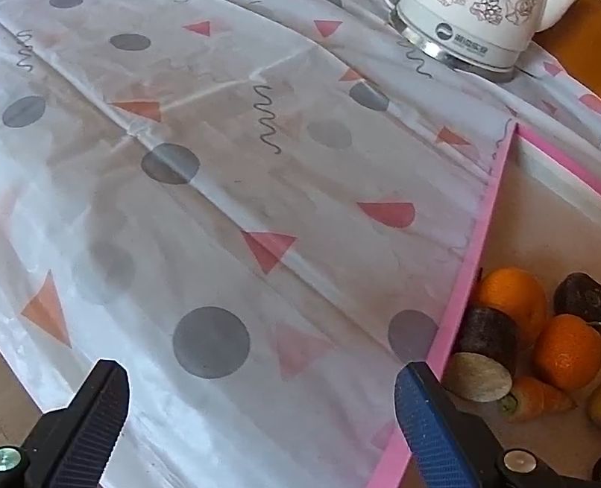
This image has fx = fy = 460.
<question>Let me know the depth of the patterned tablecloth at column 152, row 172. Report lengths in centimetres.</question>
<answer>Close to 22.3 centimetres.</answer>
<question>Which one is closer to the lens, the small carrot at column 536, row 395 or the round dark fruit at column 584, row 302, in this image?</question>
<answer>Looks like the small carrot.</answer>
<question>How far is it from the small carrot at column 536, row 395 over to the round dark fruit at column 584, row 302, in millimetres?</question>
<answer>It's about 79 millimetres.</answer>
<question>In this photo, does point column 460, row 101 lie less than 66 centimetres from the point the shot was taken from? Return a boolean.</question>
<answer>True</answer>
